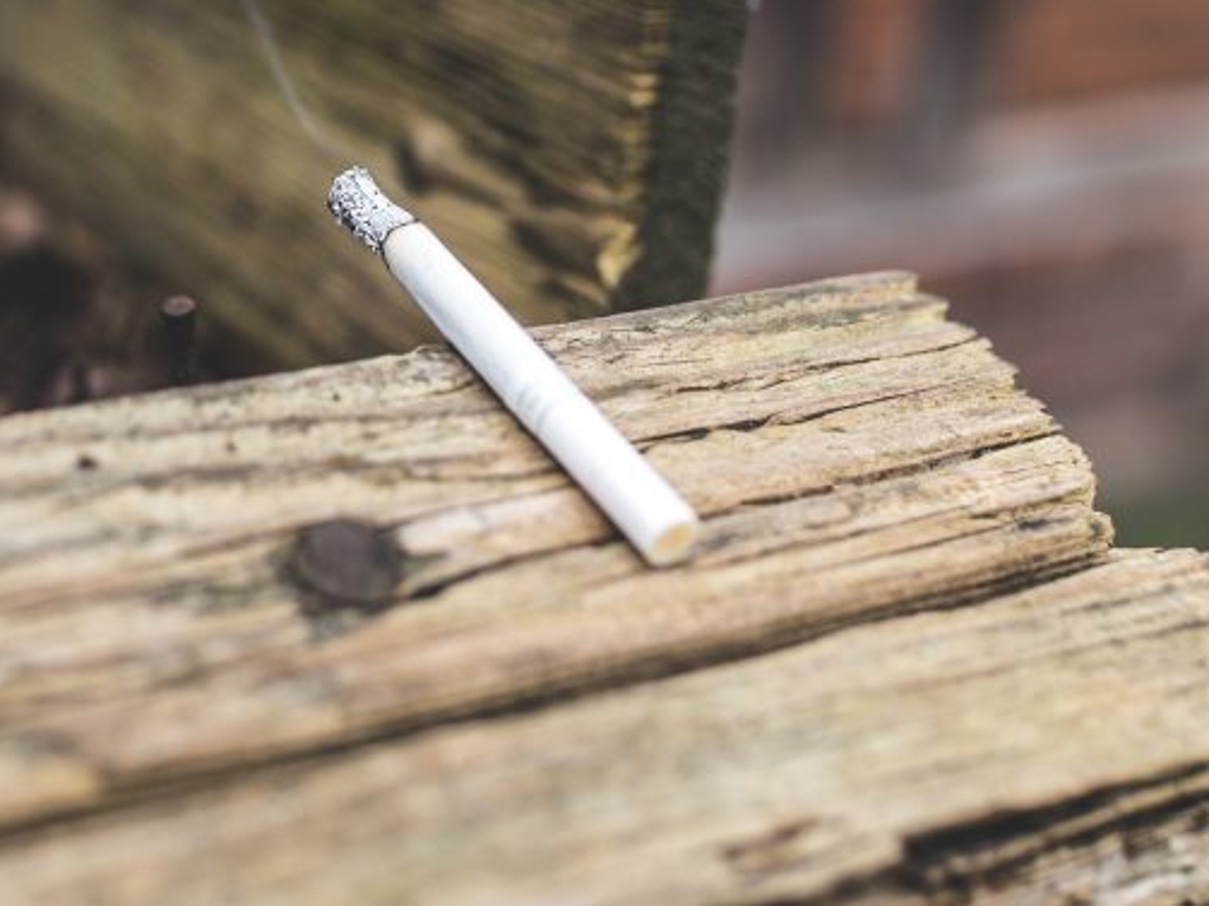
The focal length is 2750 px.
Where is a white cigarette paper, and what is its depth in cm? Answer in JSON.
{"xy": [520, 373], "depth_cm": 34.6}
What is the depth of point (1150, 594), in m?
0.335
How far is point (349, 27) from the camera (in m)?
0.474
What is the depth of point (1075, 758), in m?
0.309
